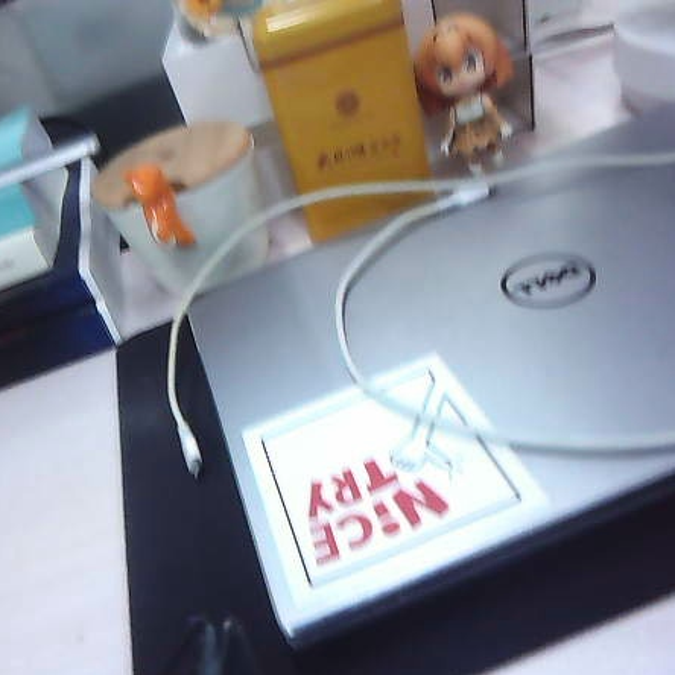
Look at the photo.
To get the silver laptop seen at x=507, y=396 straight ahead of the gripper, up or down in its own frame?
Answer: Down
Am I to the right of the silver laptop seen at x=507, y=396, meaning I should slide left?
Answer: No
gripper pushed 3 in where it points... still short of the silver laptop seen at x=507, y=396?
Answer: Yes
